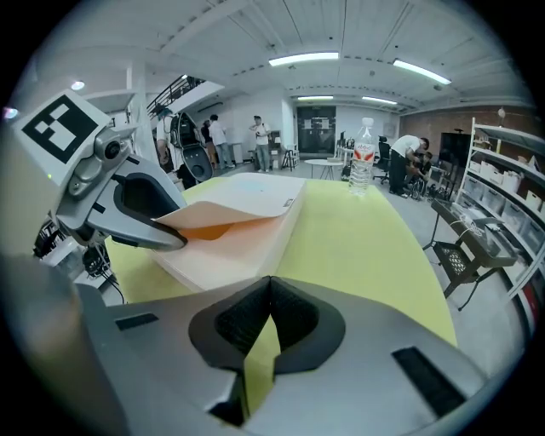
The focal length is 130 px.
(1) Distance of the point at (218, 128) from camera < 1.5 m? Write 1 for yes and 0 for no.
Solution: 0
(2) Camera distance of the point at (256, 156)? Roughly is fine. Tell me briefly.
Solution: The point at (256, 156) appears at a camera distance of 4.3 m.
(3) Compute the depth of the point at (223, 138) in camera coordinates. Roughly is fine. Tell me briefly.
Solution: The depth of the point at (223, 138) is 3.4 m.
